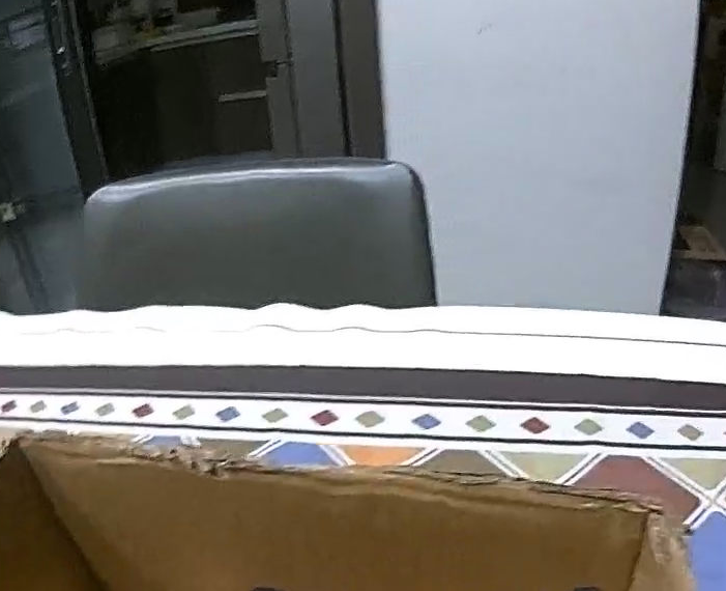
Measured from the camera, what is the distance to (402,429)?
1.379 ft

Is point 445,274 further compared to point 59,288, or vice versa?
point 59,288

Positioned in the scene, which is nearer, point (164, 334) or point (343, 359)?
point (343, 359)

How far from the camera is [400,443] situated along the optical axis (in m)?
0.41

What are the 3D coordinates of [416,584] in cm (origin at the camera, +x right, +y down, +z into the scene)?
(1.7, 9.7, 19.9)

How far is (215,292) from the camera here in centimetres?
61.5

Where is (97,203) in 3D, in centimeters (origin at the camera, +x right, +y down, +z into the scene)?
(-27.9, -10.6, 63.3)

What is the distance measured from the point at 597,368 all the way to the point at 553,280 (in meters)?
0.92

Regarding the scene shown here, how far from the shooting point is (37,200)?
1633 millimetres

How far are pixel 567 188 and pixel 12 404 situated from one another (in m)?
1.07

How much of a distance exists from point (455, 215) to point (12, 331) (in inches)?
36.15

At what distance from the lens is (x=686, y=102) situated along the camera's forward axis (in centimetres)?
109.7

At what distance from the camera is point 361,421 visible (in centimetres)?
43.2

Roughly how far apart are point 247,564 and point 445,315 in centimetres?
35.2

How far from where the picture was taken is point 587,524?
0.17 metres

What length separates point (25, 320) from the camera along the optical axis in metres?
0.63

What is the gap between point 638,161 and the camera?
3.864 ft

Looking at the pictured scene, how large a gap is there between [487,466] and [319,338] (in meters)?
0.20

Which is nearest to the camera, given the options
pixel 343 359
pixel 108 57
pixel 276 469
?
pixel 276 469

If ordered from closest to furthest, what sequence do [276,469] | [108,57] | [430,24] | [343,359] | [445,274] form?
[276,469] → [343,359] → [430,24] → [445,274] → [108,57]

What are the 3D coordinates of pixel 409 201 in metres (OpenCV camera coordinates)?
(0.041, -0.085, 0.572)

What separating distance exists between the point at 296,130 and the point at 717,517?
1386 millimetres
